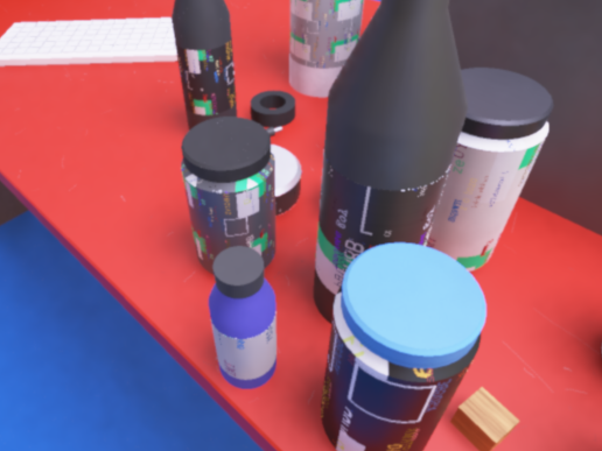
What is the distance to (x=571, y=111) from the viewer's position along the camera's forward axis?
42.8cm

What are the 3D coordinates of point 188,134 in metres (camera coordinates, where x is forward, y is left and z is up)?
(0.355, 0.085, 0.068)

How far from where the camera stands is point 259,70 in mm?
680

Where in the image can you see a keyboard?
(84, 43)

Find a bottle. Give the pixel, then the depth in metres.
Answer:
(397, 90), 0.244 metres

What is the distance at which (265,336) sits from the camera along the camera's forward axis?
31.0cm

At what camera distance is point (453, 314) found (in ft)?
0.751

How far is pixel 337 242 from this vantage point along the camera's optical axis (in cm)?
32.5

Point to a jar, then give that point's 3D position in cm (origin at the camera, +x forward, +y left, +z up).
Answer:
(397, 352), at (21.8, -4.1, -5.5)

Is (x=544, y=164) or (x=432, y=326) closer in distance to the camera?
(x=432, y=326)

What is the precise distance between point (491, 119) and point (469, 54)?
162mm

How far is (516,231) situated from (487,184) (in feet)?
0.450

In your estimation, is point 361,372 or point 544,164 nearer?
point 361,372

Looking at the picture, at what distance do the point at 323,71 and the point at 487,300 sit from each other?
33.9 centimetres

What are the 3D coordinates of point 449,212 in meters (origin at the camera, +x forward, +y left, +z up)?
(0.381, -0.110, 0.010)

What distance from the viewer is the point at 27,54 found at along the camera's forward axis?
681mm

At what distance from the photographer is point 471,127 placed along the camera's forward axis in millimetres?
332

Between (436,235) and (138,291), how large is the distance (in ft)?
0.827

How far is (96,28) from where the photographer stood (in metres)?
0.739
